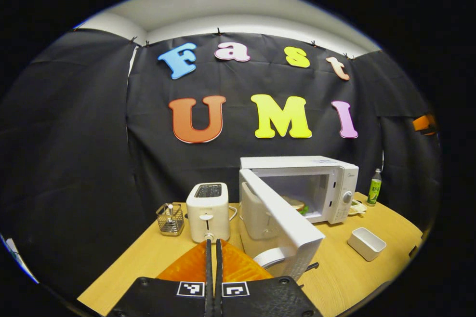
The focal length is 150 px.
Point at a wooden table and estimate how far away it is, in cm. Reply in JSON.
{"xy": [142, 262], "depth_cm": 31.4}
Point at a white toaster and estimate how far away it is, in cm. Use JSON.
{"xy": [207, 212], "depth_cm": 37.0}
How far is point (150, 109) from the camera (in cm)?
69.9
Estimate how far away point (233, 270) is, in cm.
8.6
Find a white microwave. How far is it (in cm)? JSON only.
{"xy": [304, 185], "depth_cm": 54.6}
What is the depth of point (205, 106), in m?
0.722
